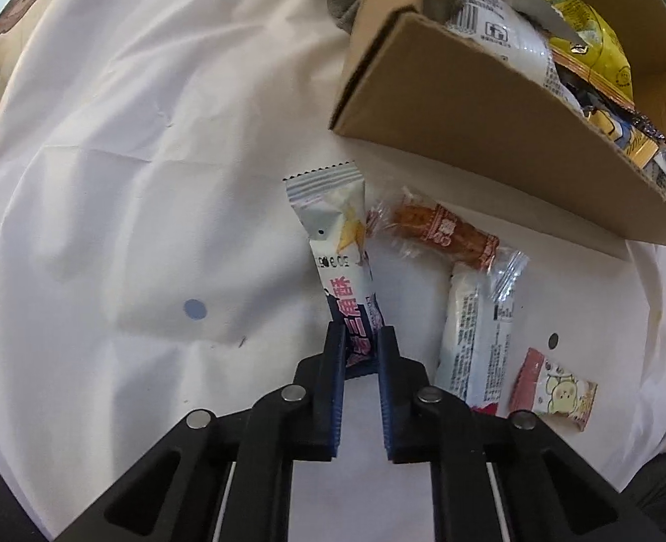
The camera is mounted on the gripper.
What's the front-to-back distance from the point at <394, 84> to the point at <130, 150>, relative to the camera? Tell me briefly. Estimated 42 mm.
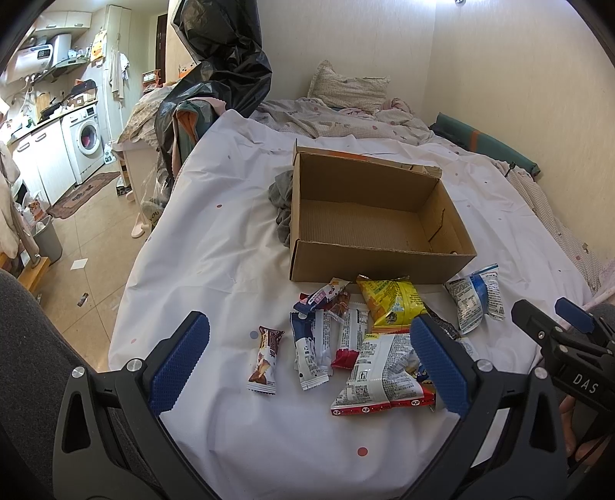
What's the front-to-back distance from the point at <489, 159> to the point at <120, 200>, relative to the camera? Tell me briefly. Estimated 579 mm.
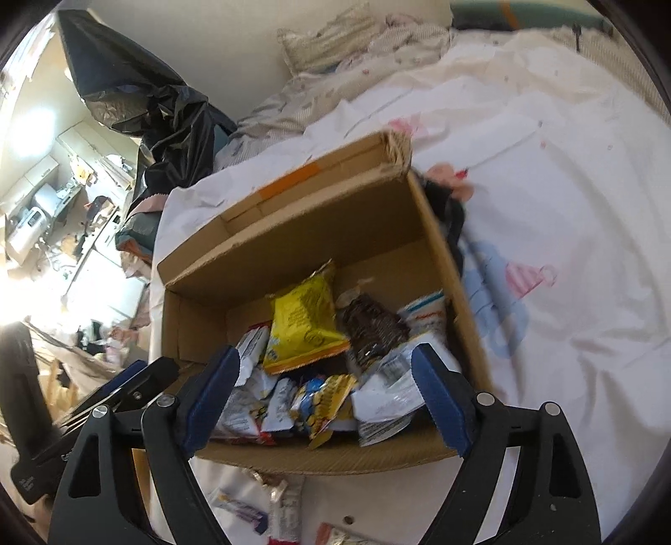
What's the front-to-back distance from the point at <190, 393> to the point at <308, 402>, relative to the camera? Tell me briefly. Estimated 107 mm.
